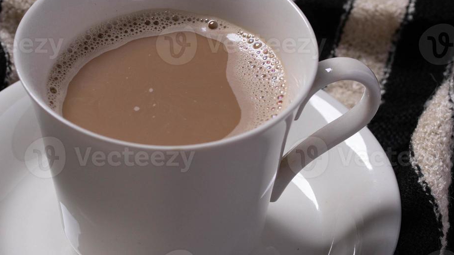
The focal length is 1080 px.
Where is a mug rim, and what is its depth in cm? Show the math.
Location: (170, 148)
Edge pixels: (13, 43), (314, 69)
Size in pixels = √((314 − 13)² + (69 − 43)²) = 302 px
Actual size ≈ 8.2 cm
Depth = focal length × actual size ÷ size in pixels = 1080 × 8.2 ÷ 302 = 29.3 cm
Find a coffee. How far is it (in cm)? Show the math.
Location: (167, 79)
Edge pixels: (49, 79), (285, 79)
Size in pixels = 285 − 49 = 236 px
Actual size ≈ 7.3 cm
Depth = focal length × actual size ÷ size in pixels = 1080 × 7.3 ÷ 236 = 33.4 cm
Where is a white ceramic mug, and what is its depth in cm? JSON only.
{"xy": [209, 178], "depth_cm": 29.5}
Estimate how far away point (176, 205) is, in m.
0.301
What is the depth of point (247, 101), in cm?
33.0
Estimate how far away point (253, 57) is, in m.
0.342
